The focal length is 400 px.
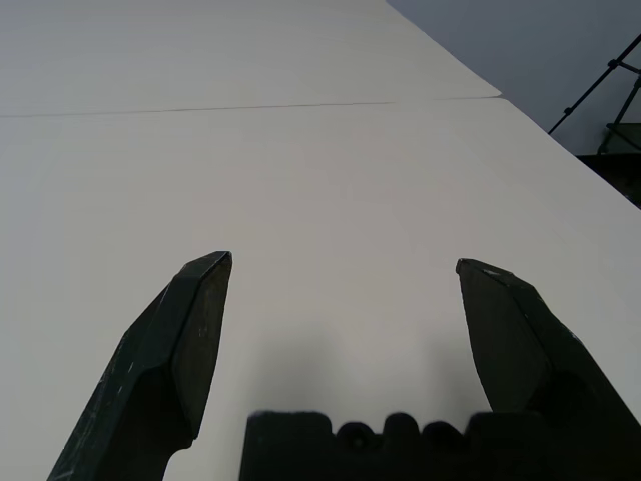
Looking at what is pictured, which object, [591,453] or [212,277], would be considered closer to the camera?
[591,453]

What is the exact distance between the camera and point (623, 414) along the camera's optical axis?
67 mm

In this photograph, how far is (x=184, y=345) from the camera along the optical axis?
0.256ft

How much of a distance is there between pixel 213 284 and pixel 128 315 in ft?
0.34

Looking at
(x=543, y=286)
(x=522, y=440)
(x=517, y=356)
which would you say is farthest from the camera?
(x=543, y=286)

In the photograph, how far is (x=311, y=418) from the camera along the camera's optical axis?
6.3cm

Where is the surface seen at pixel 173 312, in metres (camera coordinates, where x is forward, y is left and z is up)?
(0.082, 0.030, -0.015)

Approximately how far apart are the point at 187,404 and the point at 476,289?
0.08 m

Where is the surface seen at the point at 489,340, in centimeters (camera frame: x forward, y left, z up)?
(10.2, -4.5, -2.6)

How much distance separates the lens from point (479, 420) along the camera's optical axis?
0.06 metres

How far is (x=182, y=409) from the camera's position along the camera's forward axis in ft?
0.25

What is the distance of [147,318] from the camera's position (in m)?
0.08

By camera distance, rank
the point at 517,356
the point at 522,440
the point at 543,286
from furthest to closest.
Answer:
1. the point at 543,286
2. the point at 517,356
3. the point at 522,440

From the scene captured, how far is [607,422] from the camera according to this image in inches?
2.59

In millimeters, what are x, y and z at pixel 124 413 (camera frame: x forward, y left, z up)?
(63, 31, -28)

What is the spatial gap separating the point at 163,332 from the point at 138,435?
0.061 ft

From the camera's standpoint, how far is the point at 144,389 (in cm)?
6.9

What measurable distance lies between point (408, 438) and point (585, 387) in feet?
0.12

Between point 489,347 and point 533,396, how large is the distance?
21mm

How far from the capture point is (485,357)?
0.10m
